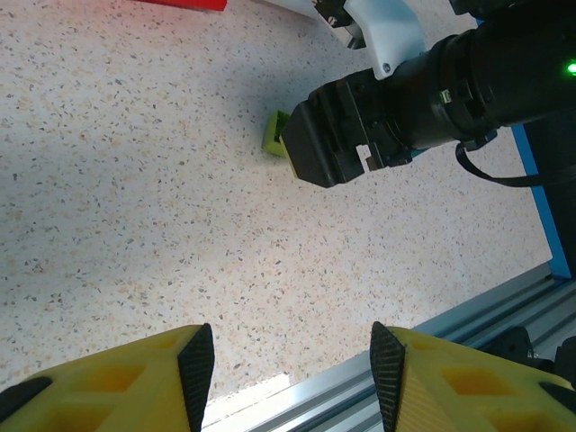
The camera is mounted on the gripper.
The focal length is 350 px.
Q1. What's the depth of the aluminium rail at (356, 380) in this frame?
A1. 30.8 cm

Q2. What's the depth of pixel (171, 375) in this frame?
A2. 6.3 cm

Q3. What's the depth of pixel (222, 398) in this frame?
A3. 24.6 cm

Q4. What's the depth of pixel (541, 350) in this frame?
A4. 46.6 cm

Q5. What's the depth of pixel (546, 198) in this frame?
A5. 58.7 cm

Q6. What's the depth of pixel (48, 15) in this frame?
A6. 24.3 cm

